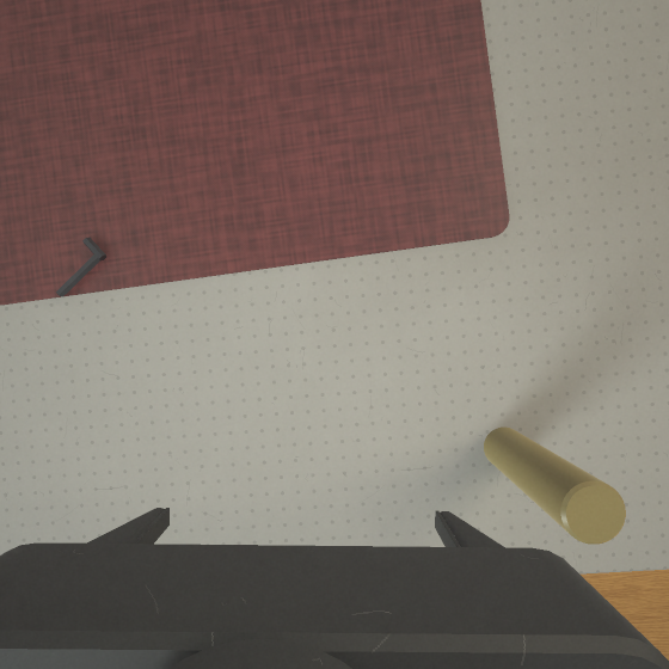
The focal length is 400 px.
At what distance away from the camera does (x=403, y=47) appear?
225mm

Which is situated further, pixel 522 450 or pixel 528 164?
pixel 528 164

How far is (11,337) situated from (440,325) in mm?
251

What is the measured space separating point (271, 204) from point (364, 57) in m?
0.098

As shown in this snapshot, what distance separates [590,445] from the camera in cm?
22.3

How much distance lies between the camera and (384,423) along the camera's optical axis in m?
0.227

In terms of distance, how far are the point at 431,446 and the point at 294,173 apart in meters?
0.174

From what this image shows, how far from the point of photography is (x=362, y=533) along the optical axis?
0.747 feet

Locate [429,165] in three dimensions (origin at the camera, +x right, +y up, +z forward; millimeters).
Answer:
(54, 95, 225)

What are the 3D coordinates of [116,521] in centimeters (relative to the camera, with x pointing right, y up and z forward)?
(-12.8, -10.9, 23.3)

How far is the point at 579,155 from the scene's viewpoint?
22.3cm

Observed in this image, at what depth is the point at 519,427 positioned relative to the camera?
8.82 inches

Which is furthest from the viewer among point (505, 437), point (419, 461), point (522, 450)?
point (419, 461)

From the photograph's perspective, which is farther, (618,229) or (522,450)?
(618,229)

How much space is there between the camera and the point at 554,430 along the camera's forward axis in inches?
8.80

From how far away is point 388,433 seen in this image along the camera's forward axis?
227 millimetres

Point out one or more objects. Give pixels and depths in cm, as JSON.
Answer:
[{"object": "cylinder", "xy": [558, 486], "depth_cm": 14.8}, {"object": "hex key", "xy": [85, 268], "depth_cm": 22.8}]

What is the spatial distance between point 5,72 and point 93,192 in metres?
0.089
